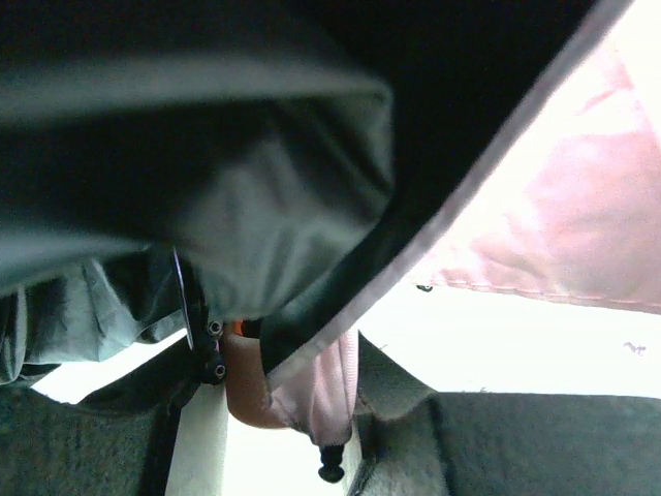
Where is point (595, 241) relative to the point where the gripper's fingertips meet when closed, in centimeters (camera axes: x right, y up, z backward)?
(11.1, 2.3, -1.7)

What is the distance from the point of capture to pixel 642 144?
16.7 centimetres

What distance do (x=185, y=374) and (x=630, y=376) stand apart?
160 mm

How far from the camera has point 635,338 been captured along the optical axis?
165 mm

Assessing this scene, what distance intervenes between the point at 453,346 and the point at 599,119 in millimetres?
99

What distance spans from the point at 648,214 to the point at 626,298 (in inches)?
1.21

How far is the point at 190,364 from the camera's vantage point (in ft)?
0.285

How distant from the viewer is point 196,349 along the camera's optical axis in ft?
0.309

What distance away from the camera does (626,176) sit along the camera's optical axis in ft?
0.547

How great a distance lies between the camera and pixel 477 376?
16.3 cm

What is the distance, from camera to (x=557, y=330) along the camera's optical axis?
16.3 cm

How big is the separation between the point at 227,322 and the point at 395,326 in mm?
76

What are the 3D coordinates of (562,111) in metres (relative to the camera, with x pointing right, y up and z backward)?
(0.085, 0.050, -0.169)

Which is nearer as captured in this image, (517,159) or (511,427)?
(511,427)

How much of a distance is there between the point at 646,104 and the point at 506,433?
0.177 meters

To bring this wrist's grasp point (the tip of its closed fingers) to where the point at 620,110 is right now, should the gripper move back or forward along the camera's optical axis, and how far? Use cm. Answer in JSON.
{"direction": "forward", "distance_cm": 2.0}

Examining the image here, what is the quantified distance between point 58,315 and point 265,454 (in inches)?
3.40

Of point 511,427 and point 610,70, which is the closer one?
point 511,427

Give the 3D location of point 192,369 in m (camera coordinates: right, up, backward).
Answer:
(-0.027, -0.024, -0.087)

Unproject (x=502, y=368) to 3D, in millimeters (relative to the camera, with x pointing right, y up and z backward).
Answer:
(61, -43, -163)

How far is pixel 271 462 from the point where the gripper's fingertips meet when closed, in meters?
0.060

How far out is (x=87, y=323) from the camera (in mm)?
137

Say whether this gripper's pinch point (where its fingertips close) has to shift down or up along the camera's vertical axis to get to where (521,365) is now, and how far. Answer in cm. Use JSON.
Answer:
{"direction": "down", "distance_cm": 2.1}

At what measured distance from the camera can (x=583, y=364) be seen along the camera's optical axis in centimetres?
16.5
